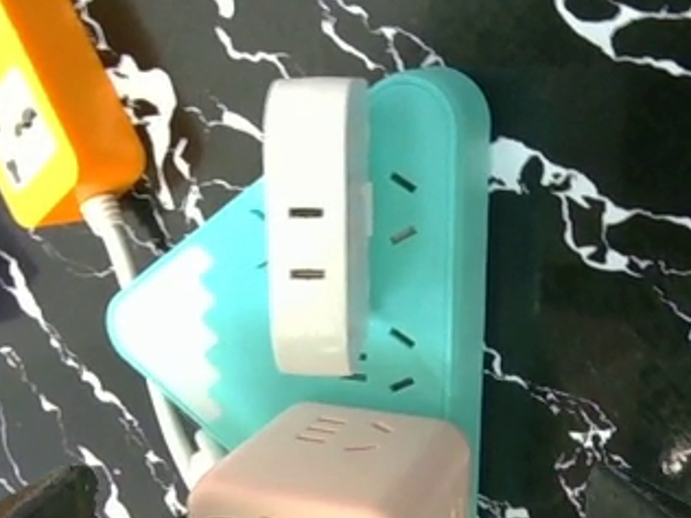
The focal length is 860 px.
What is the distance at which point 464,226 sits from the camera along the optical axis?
21.7 cm

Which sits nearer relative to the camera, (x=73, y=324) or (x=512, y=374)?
(x=512, y=374)

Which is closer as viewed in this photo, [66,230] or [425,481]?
[425,481]

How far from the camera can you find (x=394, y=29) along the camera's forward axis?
255 mm

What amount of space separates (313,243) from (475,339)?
71 millimetres

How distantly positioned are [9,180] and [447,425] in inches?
7.83

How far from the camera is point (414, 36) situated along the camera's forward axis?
0.252m

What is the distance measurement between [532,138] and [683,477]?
0.330 ft

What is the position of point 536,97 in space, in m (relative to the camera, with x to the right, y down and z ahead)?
(0.051, -0.042, 0.233)

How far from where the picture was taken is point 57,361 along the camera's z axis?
386 millimetres

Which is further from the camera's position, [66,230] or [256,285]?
[66,230]

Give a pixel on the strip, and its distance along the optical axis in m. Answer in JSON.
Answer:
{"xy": [427, 274], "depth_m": 0.218}

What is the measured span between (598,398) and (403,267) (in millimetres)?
69

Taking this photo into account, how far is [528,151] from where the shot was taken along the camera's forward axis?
0.237 meters

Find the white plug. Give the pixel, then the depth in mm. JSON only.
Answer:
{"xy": [313, 230], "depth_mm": 176}

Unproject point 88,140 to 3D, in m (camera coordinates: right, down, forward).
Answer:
(-0.090, -0.041, 0.309)

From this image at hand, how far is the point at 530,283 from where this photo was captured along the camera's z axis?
0.799 ft

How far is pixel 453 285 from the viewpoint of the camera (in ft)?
0.711

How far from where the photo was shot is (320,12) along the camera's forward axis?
0.269 m
